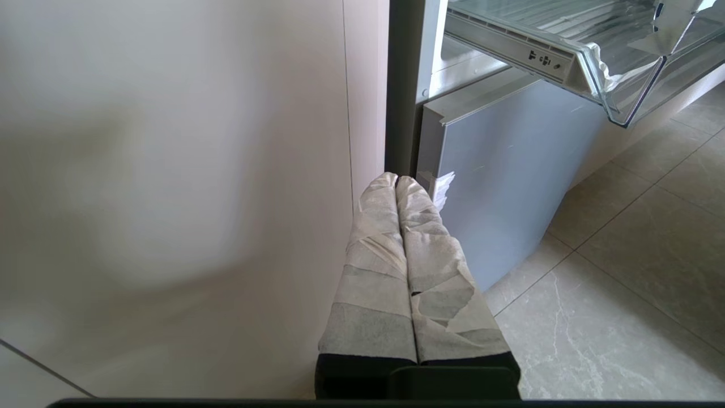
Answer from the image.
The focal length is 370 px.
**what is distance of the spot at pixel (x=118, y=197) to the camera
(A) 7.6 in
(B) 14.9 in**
(B)

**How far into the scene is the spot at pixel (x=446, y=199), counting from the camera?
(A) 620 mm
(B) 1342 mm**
(A)

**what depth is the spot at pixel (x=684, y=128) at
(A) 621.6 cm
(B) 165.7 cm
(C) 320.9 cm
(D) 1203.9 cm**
(B)

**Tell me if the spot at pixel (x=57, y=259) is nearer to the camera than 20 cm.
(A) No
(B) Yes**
(A)

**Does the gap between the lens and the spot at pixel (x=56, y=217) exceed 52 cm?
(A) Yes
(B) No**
(B)

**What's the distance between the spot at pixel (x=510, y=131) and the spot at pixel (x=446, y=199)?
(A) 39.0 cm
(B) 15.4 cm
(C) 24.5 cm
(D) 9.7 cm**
(B)

